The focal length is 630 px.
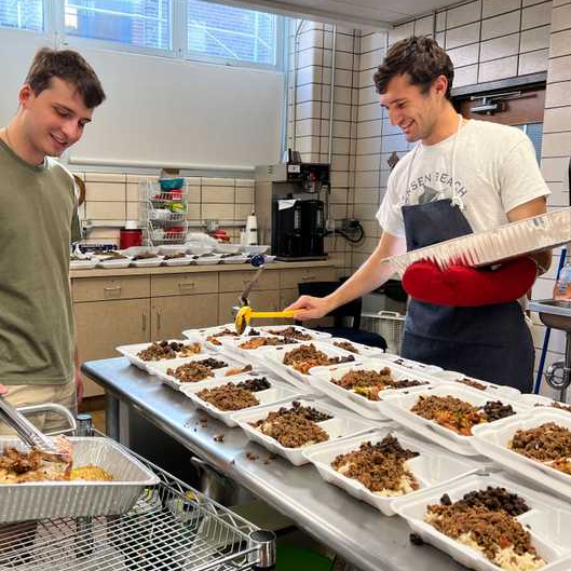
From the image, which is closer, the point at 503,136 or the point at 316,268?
the point at 503,136

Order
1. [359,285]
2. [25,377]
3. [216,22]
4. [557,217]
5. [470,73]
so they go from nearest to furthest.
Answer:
1. [557,217]
2. [25,377]
3. [359,285]
4. [470,73]
5. [216,22]

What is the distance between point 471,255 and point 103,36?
4.03 meters

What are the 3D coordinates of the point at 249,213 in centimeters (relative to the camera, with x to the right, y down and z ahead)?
(-31, -62, 538)

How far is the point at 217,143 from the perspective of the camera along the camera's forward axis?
5225 mm

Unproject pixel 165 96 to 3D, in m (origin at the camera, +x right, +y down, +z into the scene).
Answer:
(-0.94, -1.49, 4.90)

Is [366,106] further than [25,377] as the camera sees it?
Yes

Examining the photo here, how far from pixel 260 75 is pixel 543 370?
11.0ft

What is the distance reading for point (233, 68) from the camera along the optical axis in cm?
523

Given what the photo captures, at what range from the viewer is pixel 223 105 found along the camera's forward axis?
522 centimetres

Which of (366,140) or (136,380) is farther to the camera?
(366,140)

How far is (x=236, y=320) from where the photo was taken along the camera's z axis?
6.69 ft

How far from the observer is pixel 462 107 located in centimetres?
454

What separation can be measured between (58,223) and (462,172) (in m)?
1.18

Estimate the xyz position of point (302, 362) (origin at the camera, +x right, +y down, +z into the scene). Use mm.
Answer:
(50, 220, 1801)

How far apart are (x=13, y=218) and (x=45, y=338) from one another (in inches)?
12.6

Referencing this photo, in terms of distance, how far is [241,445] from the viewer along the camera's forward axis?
141cm

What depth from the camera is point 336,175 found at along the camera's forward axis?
5.50 m

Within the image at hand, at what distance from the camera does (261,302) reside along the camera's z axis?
15.7ft

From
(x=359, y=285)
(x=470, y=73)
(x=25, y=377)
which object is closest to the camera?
(x=25, y=377)

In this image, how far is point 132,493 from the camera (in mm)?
1064

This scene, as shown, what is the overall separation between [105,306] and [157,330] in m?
0.41

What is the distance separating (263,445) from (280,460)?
64 mm
